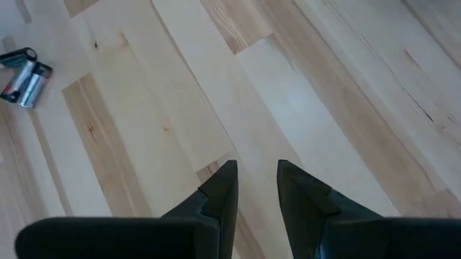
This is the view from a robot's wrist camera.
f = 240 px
Where along the depth axis is the battery at pixel (42, 71), counting from the camera? Round it.
0.25 metres.
what's the in-plane offset to the battery at pixel (42, 71) from the tool tip's line
Round it.
Left: 0.22 metres; up: 0.03 metres.
